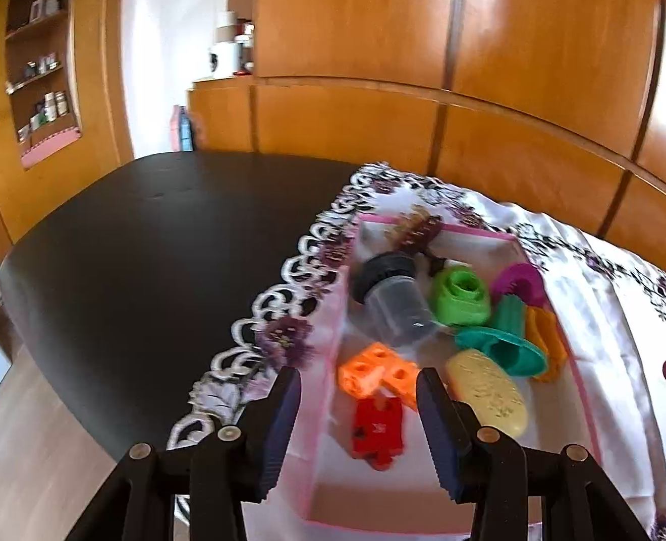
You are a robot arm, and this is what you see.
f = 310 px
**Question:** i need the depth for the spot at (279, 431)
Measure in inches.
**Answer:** approximately 3.3 in

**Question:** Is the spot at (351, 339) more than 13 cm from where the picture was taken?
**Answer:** yes

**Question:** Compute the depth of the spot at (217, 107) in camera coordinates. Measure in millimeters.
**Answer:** approximately 649 mm

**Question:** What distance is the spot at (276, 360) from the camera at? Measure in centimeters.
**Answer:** approximately 22.8 cm

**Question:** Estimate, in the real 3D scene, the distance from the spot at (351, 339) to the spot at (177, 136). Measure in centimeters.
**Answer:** approximately 80.3 cm

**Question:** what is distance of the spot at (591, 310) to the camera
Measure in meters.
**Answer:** approximately 0.270 m

